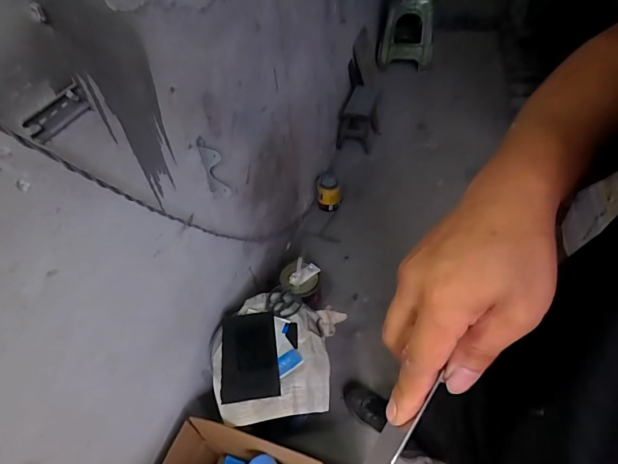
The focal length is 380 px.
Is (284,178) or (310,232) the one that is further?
(310,232)

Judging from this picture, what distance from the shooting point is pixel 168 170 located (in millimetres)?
773

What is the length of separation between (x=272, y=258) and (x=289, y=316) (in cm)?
45.9

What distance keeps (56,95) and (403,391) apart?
55.8cm

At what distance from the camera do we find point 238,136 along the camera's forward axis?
1.127 meters

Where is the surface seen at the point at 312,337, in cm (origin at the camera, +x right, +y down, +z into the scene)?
(1.0, 29.0, 104.9)

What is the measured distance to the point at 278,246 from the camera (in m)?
1.567

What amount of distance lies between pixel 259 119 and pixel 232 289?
1.893 ft

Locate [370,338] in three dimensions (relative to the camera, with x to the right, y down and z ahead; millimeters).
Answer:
(239, 414, 1483)

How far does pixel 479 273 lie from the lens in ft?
0.638

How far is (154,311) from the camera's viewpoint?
2.694 feet

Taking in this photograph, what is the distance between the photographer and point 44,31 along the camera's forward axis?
0.479 m

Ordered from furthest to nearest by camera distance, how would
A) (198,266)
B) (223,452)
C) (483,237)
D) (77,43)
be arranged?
1. (223,452)
2. (198,266)
3. (77,43)
4. (483,237)

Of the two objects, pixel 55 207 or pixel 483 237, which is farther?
pixel 55 207

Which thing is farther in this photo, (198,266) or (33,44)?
(198,266)

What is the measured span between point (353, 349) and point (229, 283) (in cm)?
58.2

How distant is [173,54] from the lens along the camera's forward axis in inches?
28.56

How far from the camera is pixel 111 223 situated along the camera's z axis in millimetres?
657

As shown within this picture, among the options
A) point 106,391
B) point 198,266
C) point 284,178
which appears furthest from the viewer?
point 284,178

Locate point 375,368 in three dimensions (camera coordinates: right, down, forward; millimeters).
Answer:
(236, 488, 1369)

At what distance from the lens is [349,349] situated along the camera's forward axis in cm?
144.7

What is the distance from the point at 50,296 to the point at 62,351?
0.364 feet

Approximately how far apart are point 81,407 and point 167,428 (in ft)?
1.029
